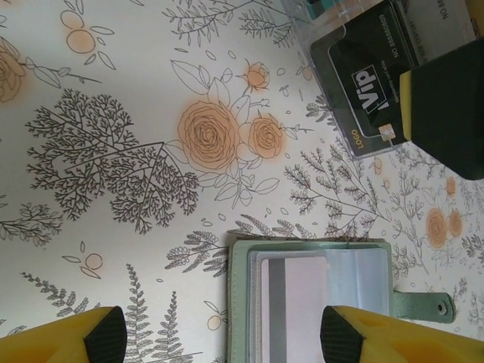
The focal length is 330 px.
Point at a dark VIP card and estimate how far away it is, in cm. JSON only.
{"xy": [362, 58], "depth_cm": 21.4}
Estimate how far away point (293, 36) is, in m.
0.227
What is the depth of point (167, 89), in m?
0.173
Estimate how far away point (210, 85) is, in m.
0.188
